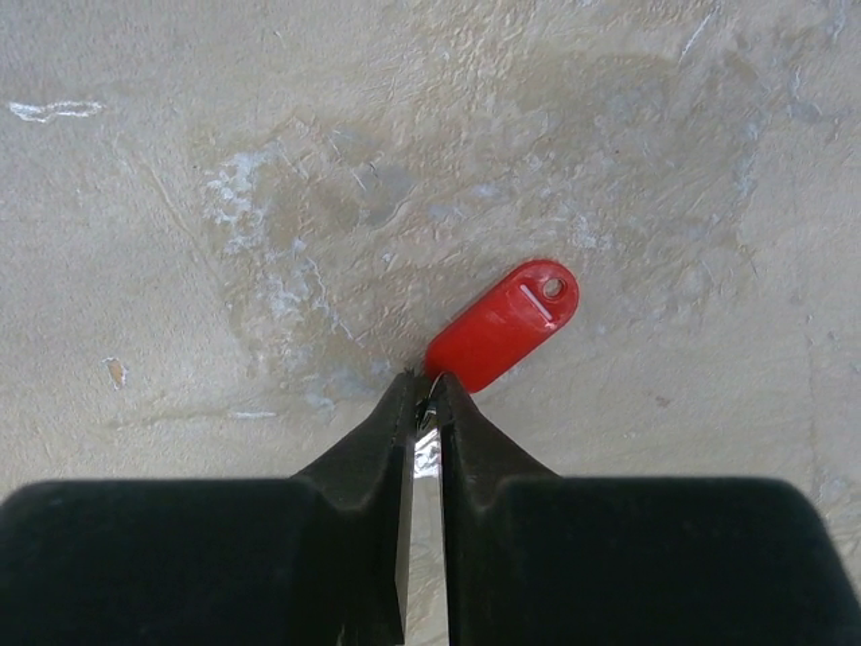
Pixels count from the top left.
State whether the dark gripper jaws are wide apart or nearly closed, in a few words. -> Nearly closed
What is the longest dimension of the key at x=505, y=323? Use a full sentence. -> The longest measurement of the key at x=505, y=323 is around 4.3 cm.
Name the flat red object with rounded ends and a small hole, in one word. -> Tag
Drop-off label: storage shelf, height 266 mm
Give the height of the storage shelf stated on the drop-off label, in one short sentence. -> The storage shelf height is 266 mm.
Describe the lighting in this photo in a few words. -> Even, diffuse light
